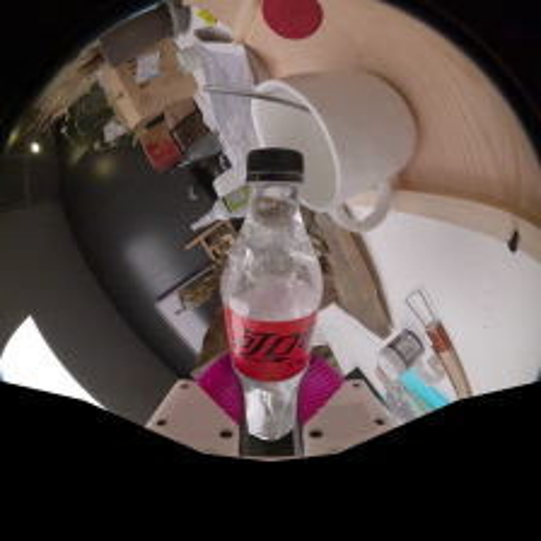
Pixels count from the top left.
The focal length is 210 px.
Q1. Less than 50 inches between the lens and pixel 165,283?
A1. No

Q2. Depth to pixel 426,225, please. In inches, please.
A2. 5.7 inches

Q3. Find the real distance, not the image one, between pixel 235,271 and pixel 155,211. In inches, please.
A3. 91.8 inches

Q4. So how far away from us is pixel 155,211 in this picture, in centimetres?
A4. 196.4 centimetres

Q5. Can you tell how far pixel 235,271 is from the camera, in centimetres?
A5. 8.8 centimetres

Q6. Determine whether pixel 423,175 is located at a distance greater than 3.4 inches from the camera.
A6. Yes

